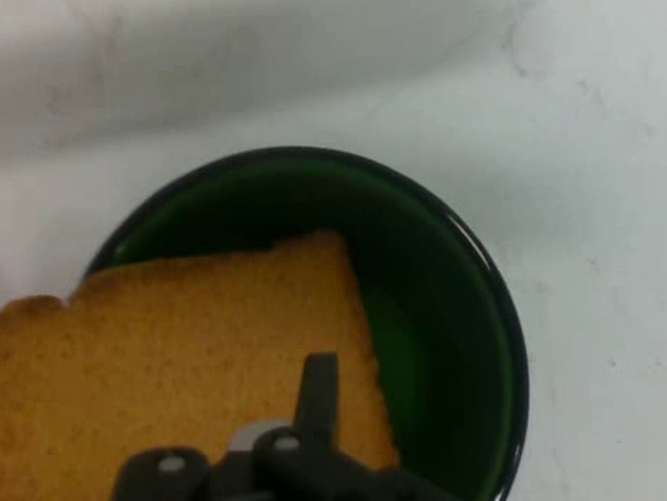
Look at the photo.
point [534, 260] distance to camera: 33 cm
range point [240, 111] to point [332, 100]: 4 cm
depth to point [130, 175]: 37 cm
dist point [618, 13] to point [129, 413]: 23 cm
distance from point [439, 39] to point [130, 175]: 14 cm
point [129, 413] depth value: 28 cm
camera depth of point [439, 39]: 35 cm
